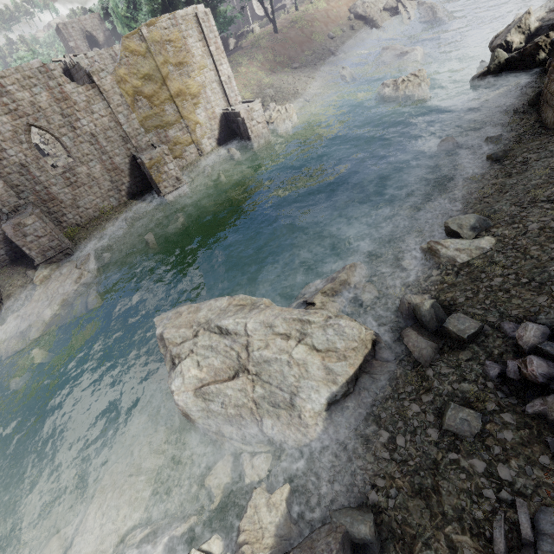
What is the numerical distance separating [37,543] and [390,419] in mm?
12263

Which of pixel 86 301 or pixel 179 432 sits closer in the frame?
pixel 179 432

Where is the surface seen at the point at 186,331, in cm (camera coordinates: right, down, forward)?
(-306, 186, 938)

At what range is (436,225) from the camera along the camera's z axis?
37.9 ft

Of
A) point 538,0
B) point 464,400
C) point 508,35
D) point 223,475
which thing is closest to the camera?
point 464,400

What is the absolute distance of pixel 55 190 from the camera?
20.6 metres

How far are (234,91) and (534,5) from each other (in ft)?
99.9

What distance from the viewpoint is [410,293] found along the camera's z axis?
31.4 feet

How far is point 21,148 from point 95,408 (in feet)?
59.8

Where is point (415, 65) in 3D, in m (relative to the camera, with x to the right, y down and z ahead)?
(13.50, -20.70, 27.09)

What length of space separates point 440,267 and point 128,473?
12983mm

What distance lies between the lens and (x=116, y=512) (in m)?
8.82

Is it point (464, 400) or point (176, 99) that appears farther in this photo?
point (176, 99)

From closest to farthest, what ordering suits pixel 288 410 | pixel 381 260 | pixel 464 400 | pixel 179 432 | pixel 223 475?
pixel 464 400 → pixel 288 410 → pixel 223 475 → pixel 179 432 → pixel 381 260

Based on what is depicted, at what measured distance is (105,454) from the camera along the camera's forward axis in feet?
35.1

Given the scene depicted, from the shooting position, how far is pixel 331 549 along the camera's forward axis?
525cm

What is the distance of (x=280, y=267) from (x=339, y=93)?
23.4 meters

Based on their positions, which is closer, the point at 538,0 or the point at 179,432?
the point at 179,432

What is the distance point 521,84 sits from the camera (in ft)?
55.2

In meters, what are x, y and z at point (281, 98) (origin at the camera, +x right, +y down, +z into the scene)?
(0.51, -19.23, 29.80)

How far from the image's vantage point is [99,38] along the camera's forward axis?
133ft

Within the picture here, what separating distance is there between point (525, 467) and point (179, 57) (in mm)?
29855

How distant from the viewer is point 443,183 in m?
13.6
